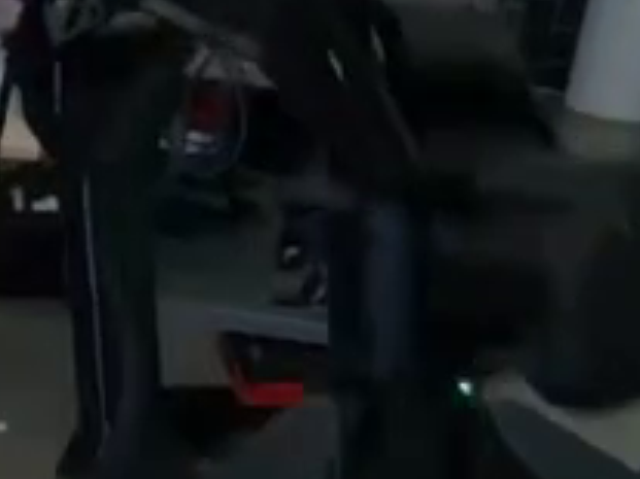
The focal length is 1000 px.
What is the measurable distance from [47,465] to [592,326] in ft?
7.378

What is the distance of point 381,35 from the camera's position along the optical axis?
0.335 meters

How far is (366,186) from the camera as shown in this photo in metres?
0.334

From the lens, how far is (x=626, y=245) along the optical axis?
29.1 centimetres

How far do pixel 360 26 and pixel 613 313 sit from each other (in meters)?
0.125

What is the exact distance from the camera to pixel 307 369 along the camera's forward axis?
242.9 cm

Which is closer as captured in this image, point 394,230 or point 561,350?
point 561,350

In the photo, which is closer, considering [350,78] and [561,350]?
[561,350]

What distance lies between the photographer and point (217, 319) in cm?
241.9

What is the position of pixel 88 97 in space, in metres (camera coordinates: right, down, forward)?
(-0.120, -0.074, 0.525)

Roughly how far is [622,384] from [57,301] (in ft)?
10.137

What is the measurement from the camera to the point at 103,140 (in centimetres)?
53.4

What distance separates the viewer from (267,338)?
2.427 metres

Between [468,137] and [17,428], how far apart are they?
233.4cm

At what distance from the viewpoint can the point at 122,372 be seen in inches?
21.72

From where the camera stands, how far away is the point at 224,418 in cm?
241.5

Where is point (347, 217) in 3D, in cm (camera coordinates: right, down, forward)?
(1.0, -0.7, 34.8)

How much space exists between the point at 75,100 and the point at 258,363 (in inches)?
75.91

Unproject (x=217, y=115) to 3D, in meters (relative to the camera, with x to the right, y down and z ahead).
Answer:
(-0.266, -0.322, 2.646)

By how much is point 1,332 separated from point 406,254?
9.204 ft
